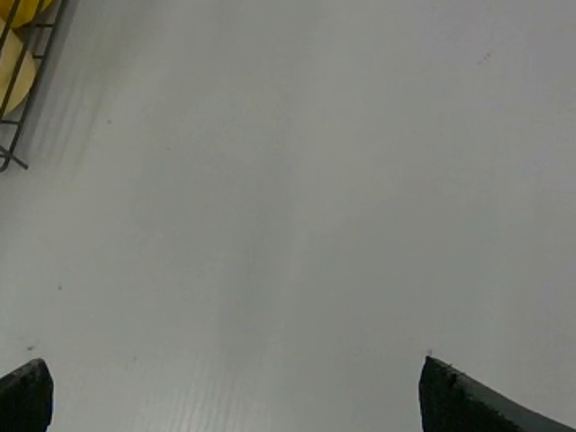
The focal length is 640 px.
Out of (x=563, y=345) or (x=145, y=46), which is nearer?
(x=563, y=345)

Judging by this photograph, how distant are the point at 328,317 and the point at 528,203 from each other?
0.144 meters

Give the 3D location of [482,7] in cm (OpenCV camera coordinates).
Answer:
(13.5, -14.4, 46.9)

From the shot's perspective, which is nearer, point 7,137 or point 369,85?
point 369,85

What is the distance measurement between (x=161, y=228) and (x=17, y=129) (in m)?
0.157

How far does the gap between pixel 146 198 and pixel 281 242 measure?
0.109m

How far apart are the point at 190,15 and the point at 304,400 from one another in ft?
1.036

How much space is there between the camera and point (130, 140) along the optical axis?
0.488m

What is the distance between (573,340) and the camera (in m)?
0.376

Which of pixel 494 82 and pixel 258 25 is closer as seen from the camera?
pixel 494 82

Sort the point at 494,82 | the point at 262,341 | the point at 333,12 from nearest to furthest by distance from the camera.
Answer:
the point at 262,341
the point at 494,82
the point at 333,12

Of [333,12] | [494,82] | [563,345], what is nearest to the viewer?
[563,345]

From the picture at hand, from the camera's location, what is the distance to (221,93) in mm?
487

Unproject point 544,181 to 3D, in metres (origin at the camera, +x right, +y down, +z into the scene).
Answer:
(0.161, -0.021, 0.415)

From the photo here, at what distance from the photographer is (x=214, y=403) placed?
0.400 m

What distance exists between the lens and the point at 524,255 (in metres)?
0.399

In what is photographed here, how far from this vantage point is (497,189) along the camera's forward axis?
1.374 ft

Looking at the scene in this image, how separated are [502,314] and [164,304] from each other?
0.720 feet

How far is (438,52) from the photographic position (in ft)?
1.520

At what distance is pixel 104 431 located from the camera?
0.407 m

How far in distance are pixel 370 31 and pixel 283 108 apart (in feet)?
0.276

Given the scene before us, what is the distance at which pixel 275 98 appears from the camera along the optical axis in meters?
0.476

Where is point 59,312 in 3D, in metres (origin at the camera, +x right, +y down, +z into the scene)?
(-0.166, 0.070, 0.446)
